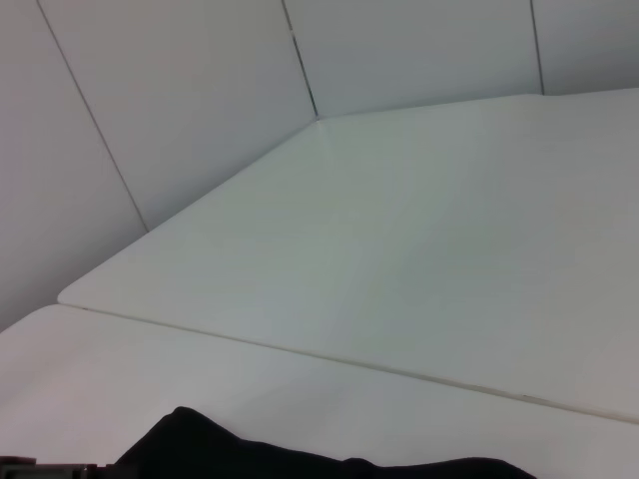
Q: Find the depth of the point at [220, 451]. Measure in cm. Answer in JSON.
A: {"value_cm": 40.5}
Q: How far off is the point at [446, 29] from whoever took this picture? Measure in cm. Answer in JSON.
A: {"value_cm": 89.7}
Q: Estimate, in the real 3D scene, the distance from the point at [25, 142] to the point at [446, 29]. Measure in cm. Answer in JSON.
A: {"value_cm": 60.0}
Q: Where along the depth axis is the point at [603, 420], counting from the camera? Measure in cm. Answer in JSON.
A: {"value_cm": 33.9}
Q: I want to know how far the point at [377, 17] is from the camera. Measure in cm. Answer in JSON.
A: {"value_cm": 94.0}
